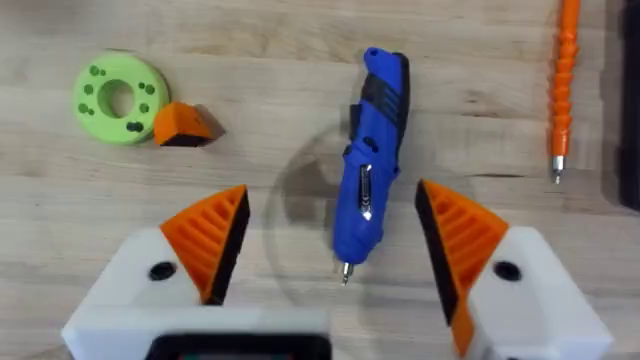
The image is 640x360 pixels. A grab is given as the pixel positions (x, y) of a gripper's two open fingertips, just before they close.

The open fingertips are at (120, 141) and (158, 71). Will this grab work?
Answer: No

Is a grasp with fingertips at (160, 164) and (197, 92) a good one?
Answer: Yes

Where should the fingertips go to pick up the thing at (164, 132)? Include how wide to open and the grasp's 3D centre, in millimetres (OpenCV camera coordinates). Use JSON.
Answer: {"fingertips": [[148, 92], [204, 156]], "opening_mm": 73, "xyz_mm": [-129, -44, 319]}

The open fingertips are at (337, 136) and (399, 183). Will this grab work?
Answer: Yes

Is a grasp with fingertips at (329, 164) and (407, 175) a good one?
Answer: Yes

